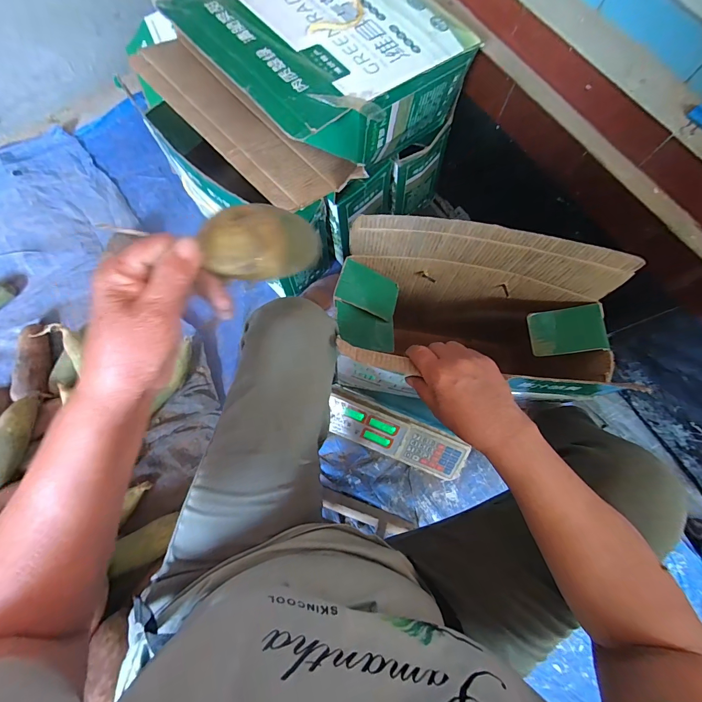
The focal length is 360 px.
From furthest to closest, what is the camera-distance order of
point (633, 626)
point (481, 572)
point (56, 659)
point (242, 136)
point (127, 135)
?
point (127, 135) > point (242, 136) > point (481, 572) > point (633, 626) > point (56, 659)

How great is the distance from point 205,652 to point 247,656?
0.025 m

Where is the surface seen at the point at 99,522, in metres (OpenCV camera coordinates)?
(-0.177, 0.121, 0.253)

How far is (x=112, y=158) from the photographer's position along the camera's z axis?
0.912 meters

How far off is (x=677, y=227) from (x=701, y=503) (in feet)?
2.018

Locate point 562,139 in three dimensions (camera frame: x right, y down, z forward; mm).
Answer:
(313, -313, 532)

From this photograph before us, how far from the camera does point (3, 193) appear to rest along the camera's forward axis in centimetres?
87.7

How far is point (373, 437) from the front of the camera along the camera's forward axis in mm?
755

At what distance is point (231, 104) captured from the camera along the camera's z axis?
50.6 cm

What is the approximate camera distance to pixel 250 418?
0.371 m

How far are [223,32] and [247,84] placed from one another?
3.15 inches

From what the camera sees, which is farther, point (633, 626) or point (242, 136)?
point (242, 136)

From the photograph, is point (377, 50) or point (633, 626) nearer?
point (633, 626)

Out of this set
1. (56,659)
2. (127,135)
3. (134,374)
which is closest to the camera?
(134,374)

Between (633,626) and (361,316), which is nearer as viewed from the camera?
(633,626)

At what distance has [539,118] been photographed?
542 mm

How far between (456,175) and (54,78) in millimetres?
1004

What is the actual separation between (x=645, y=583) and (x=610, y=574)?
27 millimetres

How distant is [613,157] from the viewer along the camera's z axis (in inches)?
19.18

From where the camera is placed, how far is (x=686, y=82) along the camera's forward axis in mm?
430

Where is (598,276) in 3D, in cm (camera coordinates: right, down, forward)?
(30.4, -9.2, 44.2)

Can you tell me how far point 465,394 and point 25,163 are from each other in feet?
3.884

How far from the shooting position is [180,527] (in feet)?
1.306
